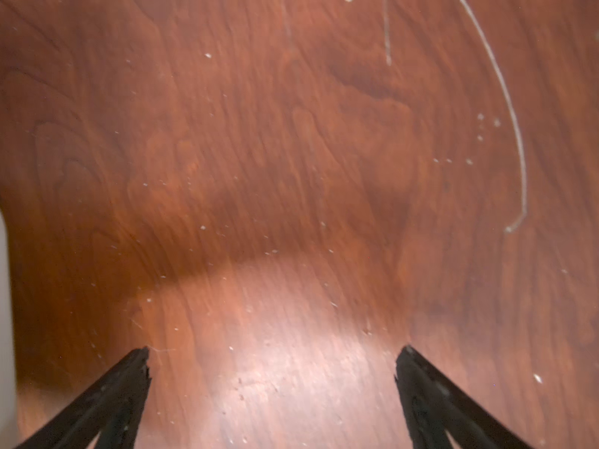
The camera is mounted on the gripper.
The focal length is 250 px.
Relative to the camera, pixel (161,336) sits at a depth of 14.0 centimeters.
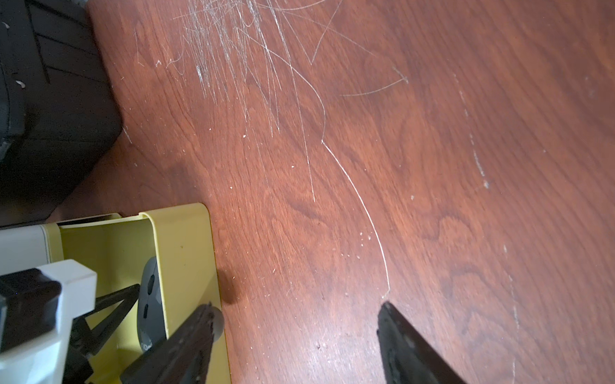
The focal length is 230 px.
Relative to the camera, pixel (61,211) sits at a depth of 36.7 centimeters.
